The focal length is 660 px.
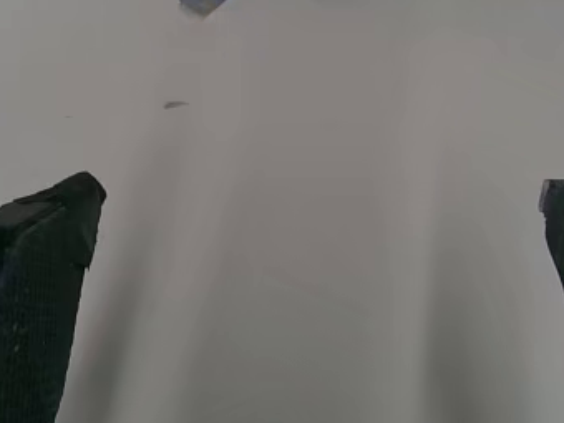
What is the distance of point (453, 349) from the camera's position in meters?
0.163

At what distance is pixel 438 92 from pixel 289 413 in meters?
0.102

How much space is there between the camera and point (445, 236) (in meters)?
0.175

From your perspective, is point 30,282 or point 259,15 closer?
point 30,282

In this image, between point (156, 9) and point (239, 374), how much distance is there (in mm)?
128

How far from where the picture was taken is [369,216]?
0.180 metres

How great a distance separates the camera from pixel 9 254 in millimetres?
72

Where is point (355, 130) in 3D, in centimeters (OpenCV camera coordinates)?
(2.2, -2.4, 19.3)

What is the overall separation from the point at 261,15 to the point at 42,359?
0.161 meters

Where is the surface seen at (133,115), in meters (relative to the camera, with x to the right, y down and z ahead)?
(-0.047, -0.030, 0.203)

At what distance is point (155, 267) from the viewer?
180mm

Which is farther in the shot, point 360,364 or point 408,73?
point 408,73

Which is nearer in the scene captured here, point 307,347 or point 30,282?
point 30,282

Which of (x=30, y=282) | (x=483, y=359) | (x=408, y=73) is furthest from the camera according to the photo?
(x=408, y=73)

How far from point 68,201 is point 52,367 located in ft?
0.072

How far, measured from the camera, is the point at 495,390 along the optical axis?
0.157 metres

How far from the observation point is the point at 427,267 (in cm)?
17.2

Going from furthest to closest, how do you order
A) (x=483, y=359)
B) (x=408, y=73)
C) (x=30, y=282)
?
(x=408, y=73)
(x=483, y=359)
(x=30, y=282)

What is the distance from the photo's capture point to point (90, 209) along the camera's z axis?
0.324 feet

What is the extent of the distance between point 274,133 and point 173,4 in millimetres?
66

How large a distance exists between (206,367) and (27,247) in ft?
0.326

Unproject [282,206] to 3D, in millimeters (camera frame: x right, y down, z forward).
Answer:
(0, -2, 184)

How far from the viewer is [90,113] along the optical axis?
204 millimetres
